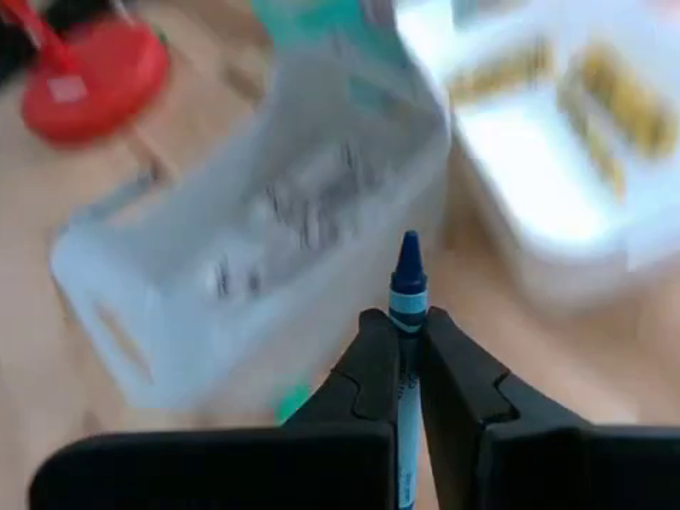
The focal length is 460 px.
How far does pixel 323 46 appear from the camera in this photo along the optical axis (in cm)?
27.4

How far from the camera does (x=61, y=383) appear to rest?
1.042ft

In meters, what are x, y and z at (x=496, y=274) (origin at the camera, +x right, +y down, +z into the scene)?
(0.089, 0.011, 0.254)

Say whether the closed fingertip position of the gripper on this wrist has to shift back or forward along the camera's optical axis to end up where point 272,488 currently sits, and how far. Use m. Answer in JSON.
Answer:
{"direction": "back", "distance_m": 0.073}

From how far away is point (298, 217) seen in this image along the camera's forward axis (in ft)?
1.028

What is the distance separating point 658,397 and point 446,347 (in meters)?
0.181

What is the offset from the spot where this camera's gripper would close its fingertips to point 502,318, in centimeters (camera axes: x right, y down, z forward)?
(6.9, 1.6, 13.4)

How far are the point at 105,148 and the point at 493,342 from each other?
37.2cm

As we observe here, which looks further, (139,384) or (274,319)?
(274,319)

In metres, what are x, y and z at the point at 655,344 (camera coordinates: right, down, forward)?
(0.154, 0.044, 0.212)

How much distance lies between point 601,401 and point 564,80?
20.7cm

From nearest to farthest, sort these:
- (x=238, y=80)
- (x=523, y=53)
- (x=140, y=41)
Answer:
(x=523, y=53) < (x=238, y=80) < (x=140, y=41)

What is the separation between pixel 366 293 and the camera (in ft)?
0.866

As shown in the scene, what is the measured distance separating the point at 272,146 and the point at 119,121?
0.194m

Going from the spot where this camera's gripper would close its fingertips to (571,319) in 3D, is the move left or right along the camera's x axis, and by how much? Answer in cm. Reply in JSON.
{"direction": "right", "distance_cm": 10.2}

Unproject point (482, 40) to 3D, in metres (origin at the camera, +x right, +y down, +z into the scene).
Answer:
(0.101, -0.152, 0.318)

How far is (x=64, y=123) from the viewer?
42.4 centimetres

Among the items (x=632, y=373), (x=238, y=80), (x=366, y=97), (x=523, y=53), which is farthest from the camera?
(x=238, y=80)

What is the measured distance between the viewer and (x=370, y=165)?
311 mm

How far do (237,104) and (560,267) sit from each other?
29.3cm

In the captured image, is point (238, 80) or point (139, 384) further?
point (238, 80)

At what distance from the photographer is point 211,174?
0.985 feet

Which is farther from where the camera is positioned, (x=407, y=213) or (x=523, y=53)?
(x=523, y=53)

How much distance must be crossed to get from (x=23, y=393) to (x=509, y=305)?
32.3cm

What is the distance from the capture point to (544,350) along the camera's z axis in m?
0.228

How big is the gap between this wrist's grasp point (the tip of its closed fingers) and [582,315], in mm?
162

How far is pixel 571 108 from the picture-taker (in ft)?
0.932
